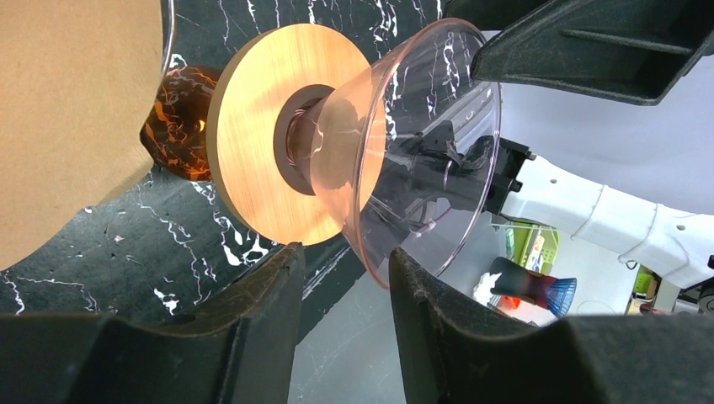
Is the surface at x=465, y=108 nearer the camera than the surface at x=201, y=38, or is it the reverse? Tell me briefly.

The surface at x=465, y=108, I think.

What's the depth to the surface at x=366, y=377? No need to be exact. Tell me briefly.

About 0.55 m from the camera.

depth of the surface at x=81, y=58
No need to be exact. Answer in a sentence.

I'd estimate 0.08 m.

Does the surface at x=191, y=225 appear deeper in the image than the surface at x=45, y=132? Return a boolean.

True

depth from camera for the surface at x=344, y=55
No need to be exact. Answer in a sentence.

The depth is 0.20 m.

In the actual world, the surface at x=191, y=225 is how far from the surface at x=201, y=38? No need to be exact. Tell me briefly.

Approximately 0.15 m.

